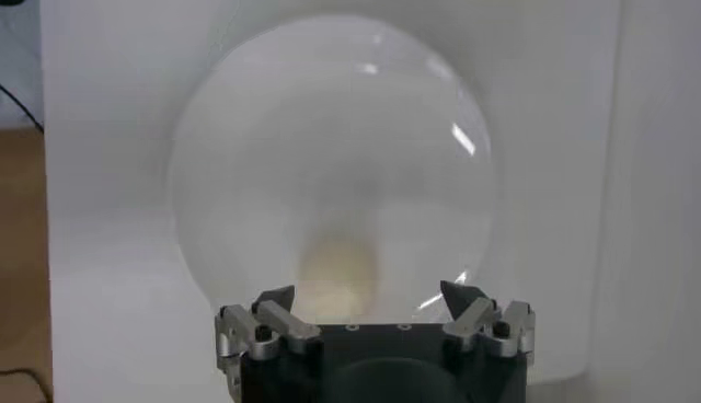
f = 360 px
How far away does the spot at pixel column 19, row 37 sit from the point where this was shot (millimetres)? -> Maybe 707 millimetres.
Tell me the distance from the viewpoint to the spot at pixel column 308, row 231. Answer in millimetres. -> About 352 millimetres from the camera.
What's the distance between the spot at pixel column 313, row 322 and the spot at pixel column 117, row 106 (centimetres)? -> Around 26.3 centimetres, point to point.
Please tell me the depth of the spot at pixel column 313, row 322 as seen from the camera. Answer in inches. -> Roughly 14.2 inches.
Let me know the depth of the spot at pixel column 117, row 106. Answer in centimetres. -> Looks like 30.4 centimetres.
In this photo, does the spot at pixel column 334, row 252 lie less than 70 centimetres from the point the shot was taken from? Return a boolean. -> true
